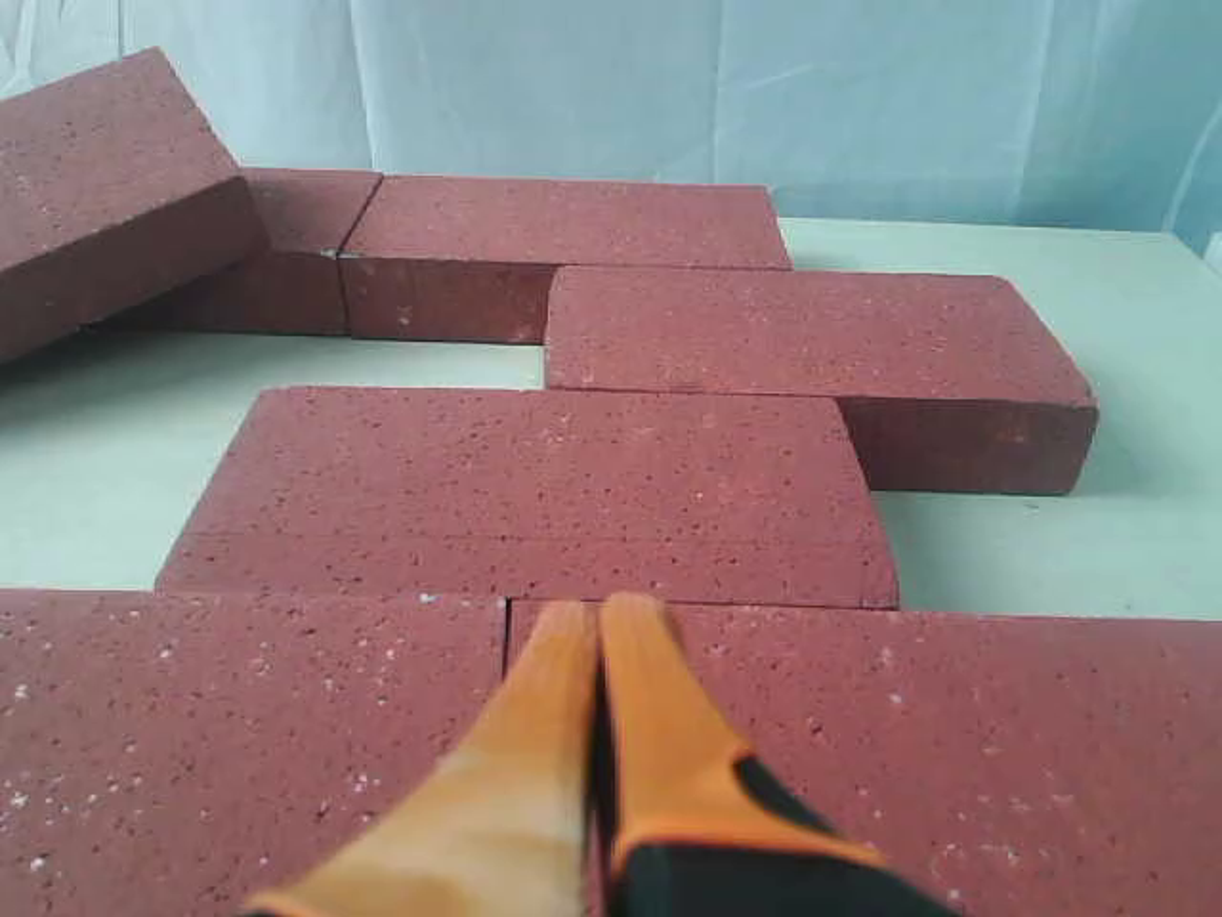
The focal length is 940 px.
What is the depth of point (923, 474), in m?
0.42
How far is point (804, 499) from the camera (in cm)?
33.9
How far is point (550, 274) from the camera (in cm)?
49.1
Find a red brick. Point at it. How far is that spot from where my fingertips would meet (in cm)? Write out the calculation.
Where the fingertips would meet: at (603, 667), depth ≈ 12.0 cm
Red brick: at (579, 495), depth ≈ 33.7 cm
Ahead = object depth − fingertip depth = 33.7 − 12.0 = 21.7 cm
Right of the fingertips ≈ -1.0 cm
Down from the fingertips ≈ -0.4 cm
Total distance = √(ahead² + right² + down²) = √(21.7² + (-1.0)² + (-0.4)²) = 21.7 cm
